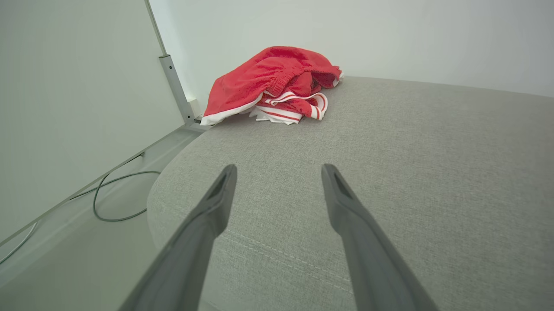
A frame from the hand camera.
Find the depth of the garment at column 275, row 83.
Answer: ~32.1 cm
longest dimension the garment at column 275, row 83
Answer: ~25.4 cm
